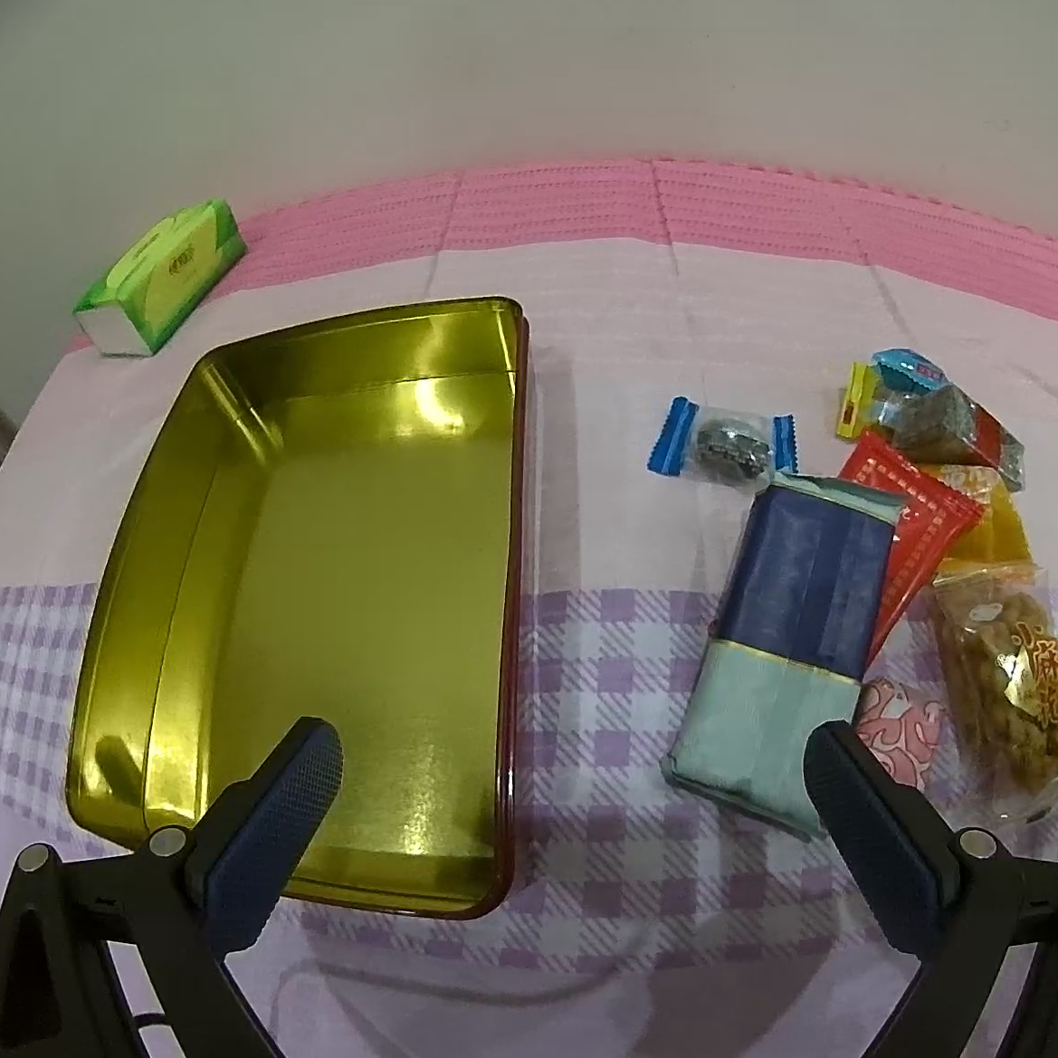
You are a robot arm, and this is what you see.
What's the end-to-end length of the blue packet at column 707, row 443?
a: 0.042 m
b: 0.133 m
c: 0.090 m
d: 0.061 m
d: 0.061 m
I'd like to know the distance between the pink patterned snack at column 898, row 721 and the blue packet at column 707, row 443.
a: 0.192 m
b: 0.134 m
b: 0.134 m
Range to the green tissue pack at column 128, row 312?
a: 0.281 m
b: 0.064 m
c: 0.134 m
a: 0.281 m
Tell me how far into the scene the pink patterned snack at column 898, row 721 sits, measured from the camera.
a: 0.102 m
b: 0.157 m
b: 0.157 m
